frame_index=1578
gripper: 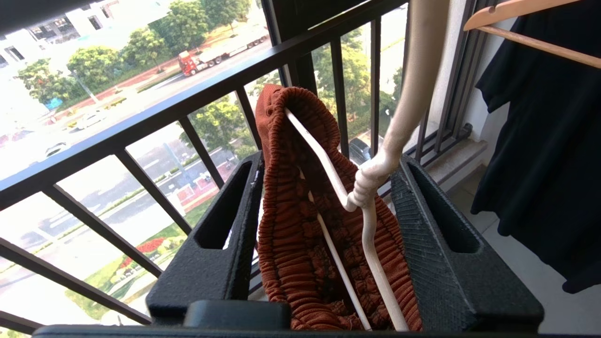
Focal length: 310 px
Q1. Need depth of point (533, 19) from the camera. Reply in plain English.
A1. 21.2 inches from the camera.

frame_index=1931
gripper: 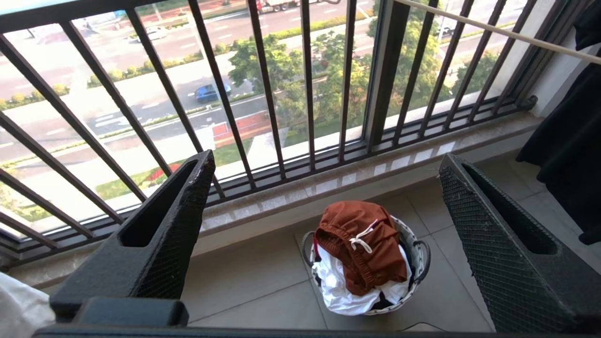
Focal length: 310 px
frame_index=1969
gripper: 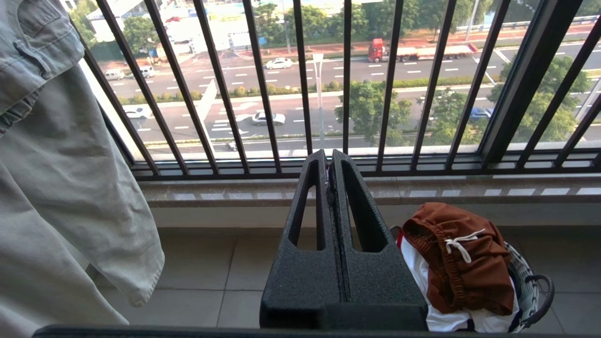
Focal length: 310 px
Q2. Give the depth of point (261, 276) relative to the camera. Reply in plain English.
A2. It's about 51.4 inches away.

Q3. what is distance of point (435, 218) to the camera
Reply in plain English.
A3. The camera is 29.5 inches from point (435, 218).

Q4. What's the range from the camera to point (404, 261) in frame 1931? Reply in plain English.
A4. About 32.1 inches from the camera.

